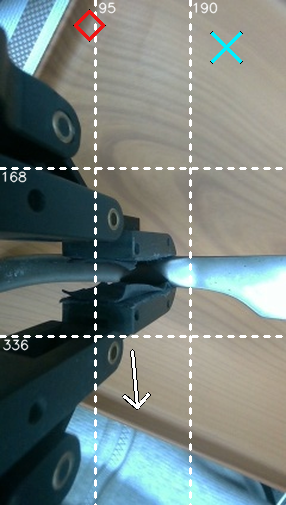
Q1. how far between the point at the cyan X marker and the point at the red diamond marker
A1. 7.5 cm

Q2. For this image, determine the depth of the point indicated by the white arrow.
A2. 17.1 cm

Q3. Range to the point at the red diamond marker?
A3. 13.3 cm

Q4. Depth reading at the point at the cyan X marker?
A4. 14.2 cm

